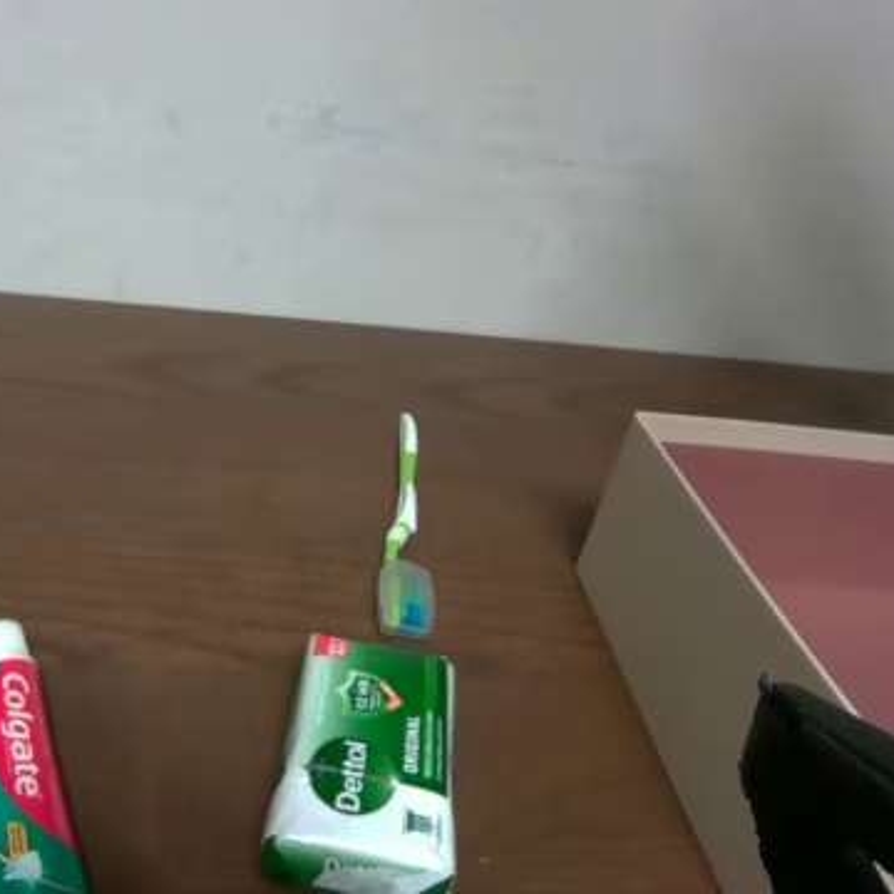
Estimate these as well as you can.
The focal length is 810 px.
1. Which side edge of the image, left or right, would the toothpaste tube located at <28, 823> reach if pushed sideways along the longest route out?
Right.
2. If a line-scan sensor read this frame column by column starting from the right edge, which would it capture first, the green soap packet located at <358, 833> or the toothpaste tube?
The green soap packet.
